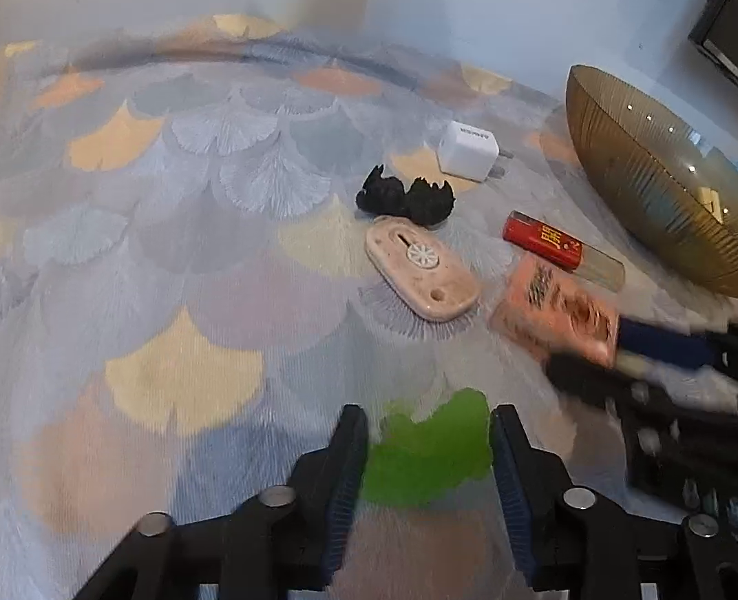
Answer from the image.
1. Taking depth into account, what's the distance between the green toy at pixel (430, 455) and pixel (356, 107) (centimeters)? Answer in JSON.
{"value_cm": 20.3}
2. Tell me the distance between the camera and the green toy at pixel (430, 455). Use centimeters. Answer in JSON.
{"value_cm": 10.5}
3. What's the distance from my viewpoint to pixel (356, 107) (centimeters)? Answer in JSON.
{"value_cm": 23.4}
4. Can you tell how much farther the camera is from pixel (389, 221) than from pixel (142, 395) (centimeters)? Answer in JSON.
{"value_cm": 7.0}
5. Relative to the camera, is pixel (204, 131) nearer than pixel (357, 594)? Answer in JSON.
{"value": false}
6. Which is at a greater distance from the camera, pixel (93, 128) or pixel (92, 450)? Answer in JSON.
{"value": "pixel (93, 128)"}
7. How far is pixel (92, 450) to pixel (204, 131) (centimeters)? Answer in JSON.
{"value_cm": 15.6}
